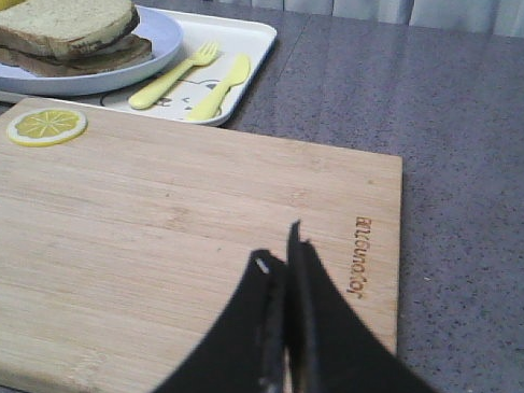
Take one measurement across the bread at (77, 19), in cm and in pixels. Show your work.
Physical span ~ 12.8 cm
Edge pixels: (1, 45), (131, 1)
Apparent span = sqrt((131 - 1)**2 + (45 - 1)**2) = 137 px
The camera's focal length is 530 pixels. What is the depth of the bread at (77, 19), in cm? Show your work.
Depth = focal length * physical span / apparent span = 530 * 12.8 / 137 = 49.5 cm
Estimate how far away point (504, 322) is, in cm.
31.0
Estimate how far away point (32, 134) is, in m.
0.414
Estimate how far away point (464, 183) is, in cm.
42.6
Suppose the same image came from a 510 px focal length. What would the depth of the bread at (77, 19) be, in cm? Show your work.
Depth = focal length * physical span / apparent span = 510 * 12.8 / 137 = 47.6 cm
